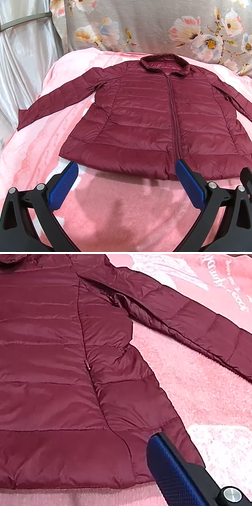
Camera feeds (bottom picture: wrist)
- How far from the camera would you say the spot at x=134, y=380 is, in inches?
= 11.6
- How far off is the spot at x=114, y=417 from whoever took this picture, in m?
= 0.250
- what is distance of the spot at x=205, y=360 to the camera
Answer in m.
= 0.415
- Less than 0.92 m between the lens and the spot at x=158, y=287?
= yes
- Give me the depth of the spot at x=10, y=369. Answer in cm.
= 26.2
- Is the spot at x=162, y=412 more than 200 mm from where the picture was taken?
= yes
